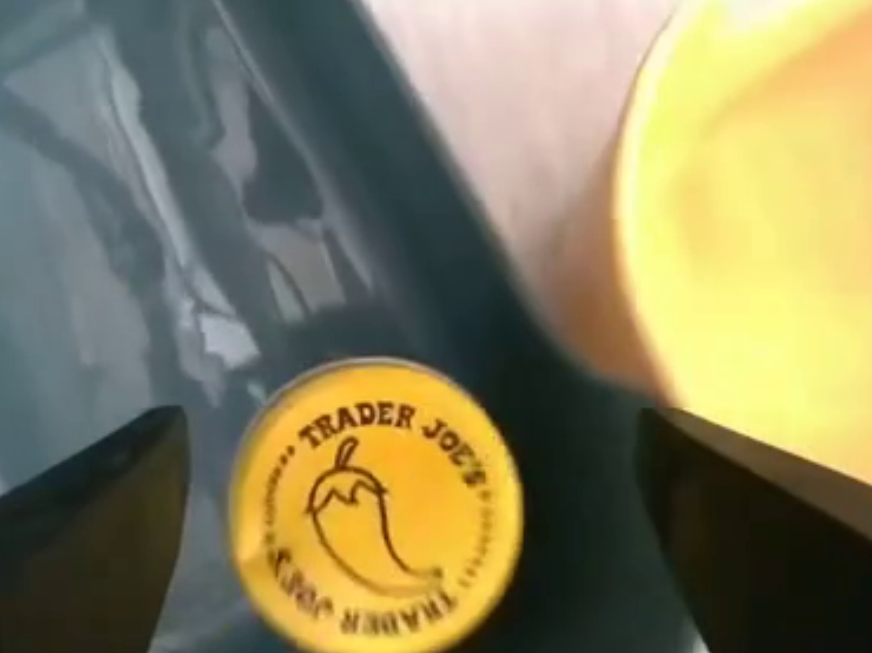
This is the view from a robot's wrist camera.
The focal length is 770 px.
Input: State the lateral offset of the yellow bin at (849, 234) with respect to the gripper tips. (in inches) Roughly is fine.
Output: Right 6 in
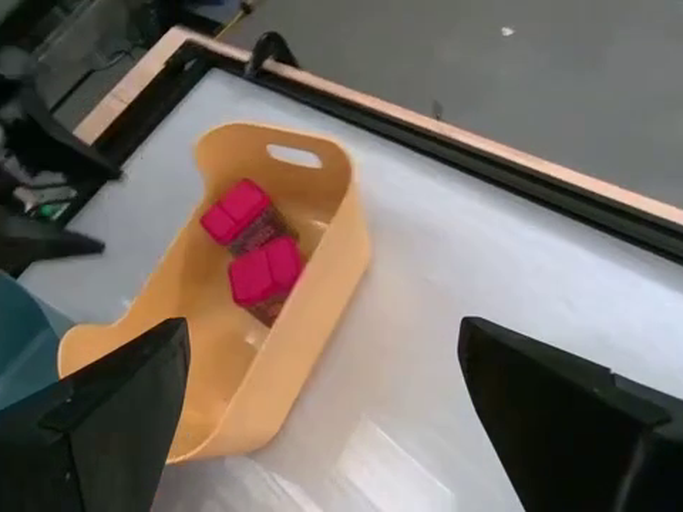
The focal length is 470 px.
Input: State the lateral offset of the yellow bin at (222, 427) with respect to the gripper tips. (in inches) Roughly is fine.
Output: Left 2 in
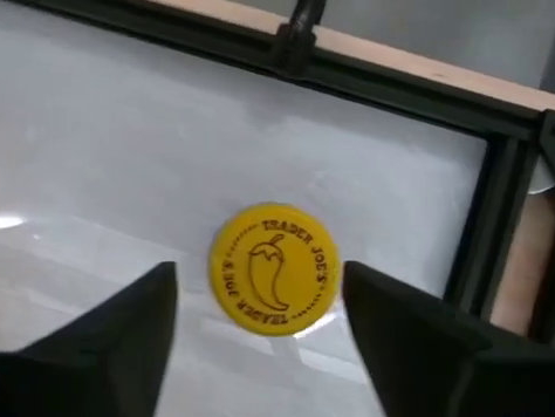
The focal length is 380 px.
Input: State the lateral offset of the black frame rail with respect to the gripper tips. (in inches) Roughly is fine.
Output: Right 7 in
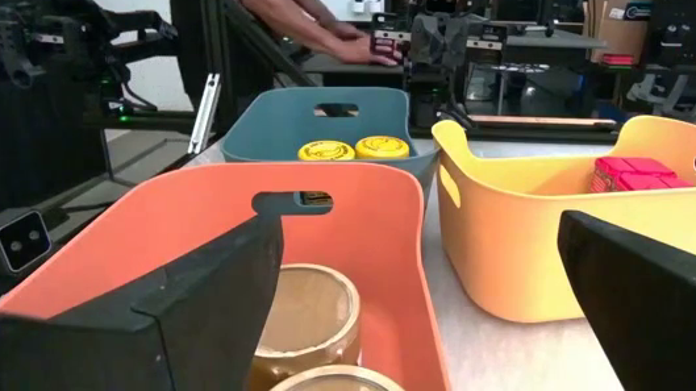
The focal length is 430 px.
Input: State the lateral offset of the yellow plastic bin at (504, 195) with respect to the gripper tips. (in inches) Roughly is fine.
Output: Right 3 in
